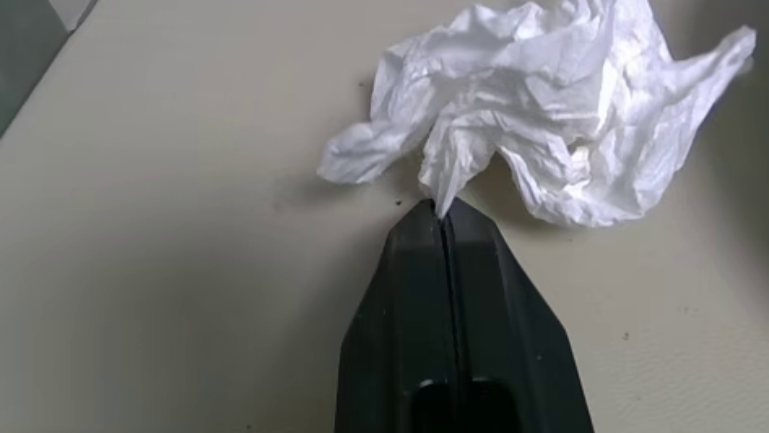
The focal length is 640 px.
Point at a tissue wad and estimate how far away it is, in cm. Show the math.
Pixel: (560, 118)
Edges: (463, 10), (630, 220)
Size in pixels = √((630 - 463)² + (220 - 10)²) = 268 px
Actual size ≈ 4.9 cm
Depth = focal length · actual size / size in pixels = 640 · 4.9 / 268 = 11.7 cm
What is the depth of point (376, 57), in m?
0.16
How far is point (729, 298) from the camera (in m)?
0.12
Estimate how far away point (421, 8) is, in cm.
16.5
